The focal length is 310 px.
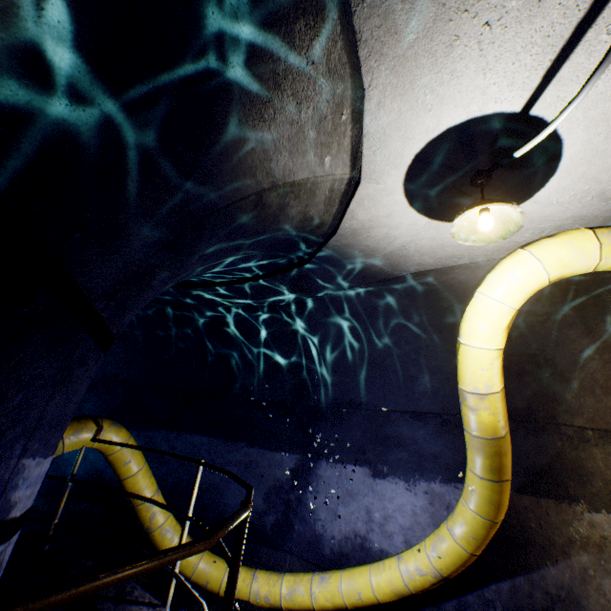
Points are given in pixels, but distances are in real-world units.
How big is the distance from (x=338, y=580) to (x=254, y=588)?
1.27m

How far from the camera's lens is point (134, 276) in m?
2.33

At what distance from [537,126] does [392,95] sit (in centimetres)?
100

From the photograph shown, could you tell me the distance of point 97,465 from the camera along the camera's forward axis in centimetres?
686

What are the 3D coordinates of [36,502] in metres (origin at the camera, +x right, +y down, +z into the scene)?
(-5.69, 4.18, 6.47)

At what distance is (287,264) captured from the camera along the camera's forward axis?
173 inches

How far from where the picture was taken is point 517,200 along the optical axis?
2.65 metres

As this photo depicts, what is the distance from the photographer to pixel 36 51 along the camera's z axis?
4.83 ft

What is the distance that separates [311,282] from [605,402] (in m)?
4.22

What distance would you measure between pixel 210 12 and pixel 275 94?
53cm

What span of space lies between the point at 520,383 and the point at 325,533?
3985 mm

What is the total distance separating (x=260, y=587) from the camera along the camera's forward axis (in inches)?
176

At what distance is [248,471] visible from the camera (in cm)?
633

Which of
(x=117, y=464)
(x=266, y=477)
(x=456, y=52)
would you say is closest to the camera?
(x=456, y=52)

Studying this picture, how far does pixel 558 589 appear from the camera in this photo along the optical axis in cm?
352

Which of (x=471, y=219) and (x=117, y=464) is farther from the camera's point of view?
(x=117, y=464)

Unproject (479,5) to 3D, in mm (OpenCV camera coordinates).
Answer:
(884, -1524, 1551)

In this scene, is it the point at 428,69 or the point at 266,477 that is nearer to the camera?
the point at 428,69

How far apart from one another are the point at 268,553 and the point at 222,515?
124 cm

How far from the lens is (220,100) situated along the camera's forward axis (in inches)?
76.3

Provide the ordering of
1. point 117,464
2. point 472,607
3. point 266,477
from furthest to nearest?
point 266,477
point 117,464
point 472,607

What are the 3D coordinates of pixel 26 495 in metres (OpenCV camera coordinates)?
(-1.76, 1.20, 1.92)

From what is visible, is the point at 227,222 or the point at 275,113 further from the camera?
the point at 227,222
